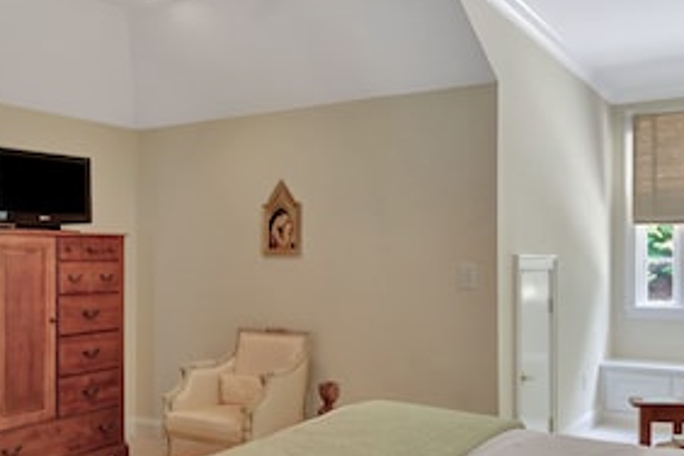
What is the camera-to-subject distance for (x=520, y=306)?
4.07 meters

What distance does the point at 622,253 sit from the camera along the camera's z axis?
19.1ft

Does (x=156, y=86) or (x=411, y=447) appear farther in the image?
(x=156, y=86)

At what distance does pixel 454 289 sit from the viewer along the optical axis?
4.02 metres

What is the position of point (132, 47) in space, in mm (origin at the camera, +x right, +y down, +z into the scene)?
(-1425, -1220, 4831)

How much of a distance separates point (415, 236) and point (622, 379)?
2.43 meters

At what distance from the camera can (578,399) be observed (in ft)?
16.5

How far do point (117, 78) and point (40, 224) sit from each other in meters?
1.26

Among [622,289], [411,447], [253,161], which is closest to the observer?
[411,447]

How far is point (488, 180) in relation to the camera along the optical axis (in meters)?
3.92

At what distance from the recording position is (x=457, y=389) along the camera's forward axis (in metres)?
3.98

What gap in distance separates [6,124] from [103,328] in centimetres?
142

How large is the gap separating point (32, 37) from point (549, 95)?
322cm

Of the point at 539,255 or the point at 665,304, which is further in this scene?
the point at 665,304

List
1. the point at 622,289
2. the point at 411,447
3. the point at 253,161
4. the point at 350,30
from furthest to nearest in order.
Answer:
the point at 622,289 → the point at 253,161 → the point at 350,30 → the point at 411,447

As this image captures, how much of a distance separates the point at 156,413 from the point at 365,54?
3.07 meters

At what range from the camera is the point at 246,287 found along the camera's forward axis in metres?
4.88

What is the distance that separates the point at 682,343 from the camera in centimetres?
556

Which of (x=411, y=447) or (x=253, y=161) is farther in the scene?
(x=253, y=161)

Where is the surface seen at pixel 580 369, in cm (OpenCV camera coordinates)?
(172, 103, 512)

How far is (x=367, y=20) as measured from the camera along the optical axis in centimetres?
393

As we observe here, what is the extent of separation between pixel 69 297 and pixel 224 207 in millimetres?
1249

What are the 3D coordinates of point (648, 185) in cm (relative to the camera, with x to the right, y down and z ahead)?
(244, -33, 570)
